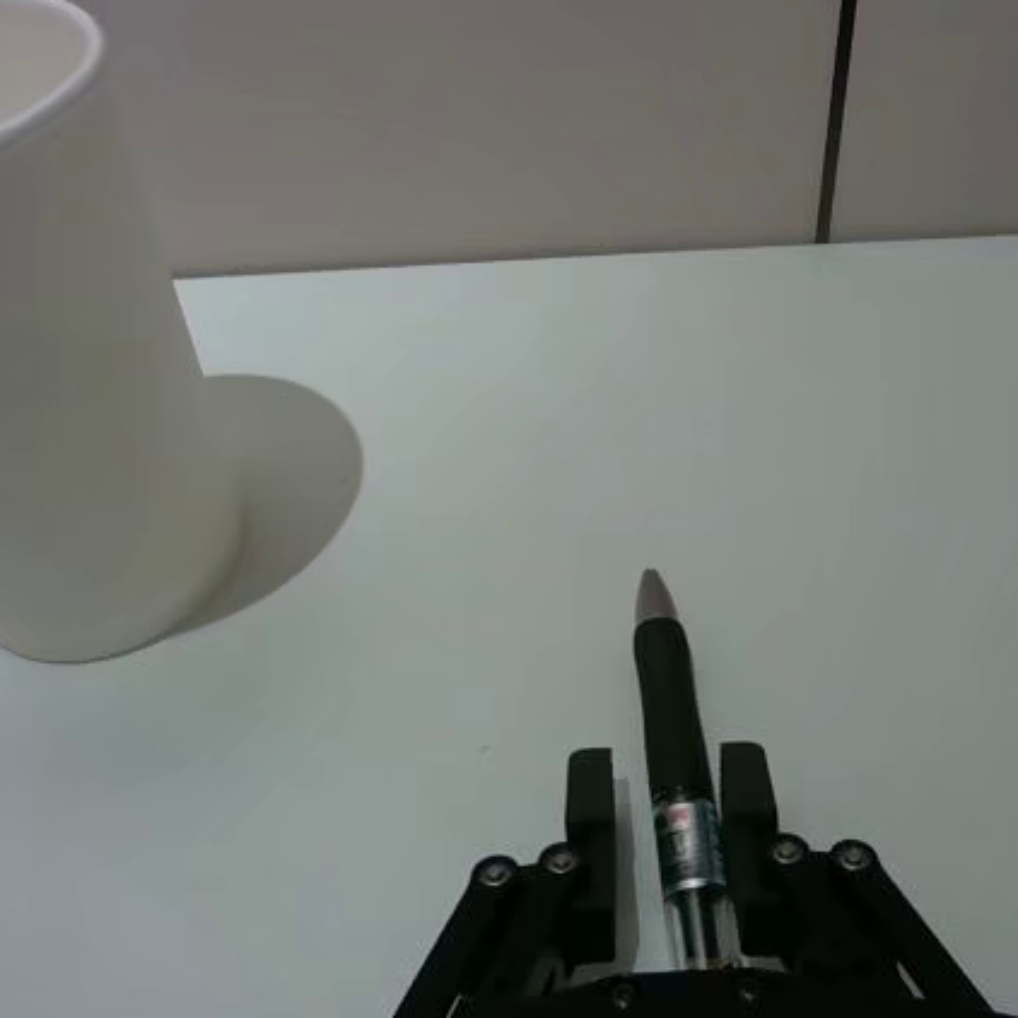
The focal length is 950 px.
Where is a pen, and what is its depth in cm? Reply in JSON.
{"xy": [700, 915], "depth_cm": 15.4}
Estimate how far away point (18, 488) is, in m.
0.17
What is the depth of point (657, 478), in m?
0.24
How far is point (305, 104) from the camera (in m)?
0.27
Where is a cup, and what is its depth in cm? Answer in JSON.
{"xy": [56, 495], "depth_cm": 17.5}
